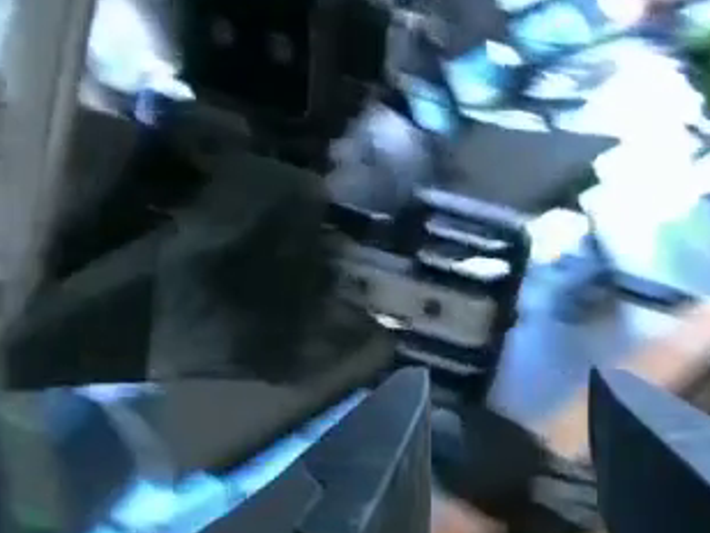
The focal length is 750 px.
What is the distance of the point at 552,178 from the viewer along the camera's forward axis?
1003mm

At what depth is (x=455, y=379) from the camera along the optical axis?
213 mm

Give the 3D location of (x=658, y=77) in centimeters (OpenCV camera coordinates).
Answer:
(92.4, -57.7, 217.1)

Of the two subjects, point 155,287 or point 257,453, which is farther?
point 257,453

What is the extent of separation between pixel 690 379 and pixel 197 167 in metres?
0.724

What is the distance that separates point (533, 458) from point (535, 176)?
48.2 cm

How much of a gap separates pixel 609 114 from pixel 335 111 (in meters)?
2.085

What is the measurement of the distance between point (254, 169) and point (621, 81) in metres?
2.148

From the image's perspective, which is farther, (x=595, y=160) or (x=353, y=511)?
(x=595, y=160)

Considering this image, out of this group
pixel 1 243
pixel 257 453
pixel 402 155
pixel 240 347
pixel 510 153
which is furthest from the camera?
pixel 510 153

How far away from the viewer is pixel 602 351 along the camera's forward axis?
7.514 feet

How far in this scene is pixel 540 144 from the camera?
3.788 ft

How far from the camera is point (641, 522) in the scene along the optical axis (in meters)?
0.079

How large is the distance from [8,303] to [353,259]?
0.296ft

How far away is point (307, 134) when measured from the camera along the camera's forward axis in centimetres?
22.3

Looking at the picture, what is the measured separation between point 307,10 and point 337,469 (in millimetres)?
153

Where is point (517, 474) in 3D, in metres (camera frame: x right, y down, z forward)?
(0.149, 0.189, 0.663)

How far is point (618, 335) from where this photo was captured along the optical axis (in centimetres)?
234.1

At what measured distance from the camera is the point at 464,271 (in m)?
0.208

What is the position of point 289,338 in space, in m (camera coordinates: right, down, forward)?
(-0.017, 0.019, 0.204)

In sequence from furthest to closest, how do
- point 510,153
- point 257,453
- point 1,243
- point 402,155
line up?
point 510,153 → point 257,453 → point 402,155 → point 1,243

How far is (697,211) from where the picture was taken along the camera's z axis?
280.7 centimetres

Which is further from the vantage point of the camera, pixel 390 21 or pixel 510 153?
pixel 510 153
